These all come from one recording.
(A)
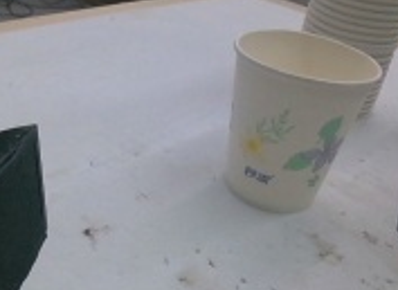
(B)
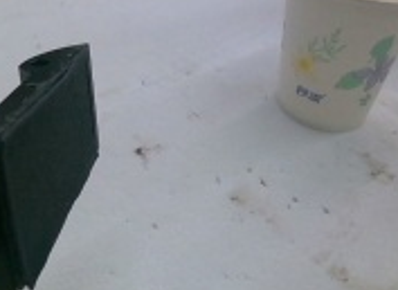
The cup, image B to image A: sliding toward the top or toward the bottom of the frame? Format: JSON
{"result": "toward the bottom"}
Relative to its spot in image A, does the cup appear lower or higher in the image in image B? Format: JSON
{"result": "higher"}
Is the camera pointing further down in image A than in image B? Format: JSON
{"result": "no"}
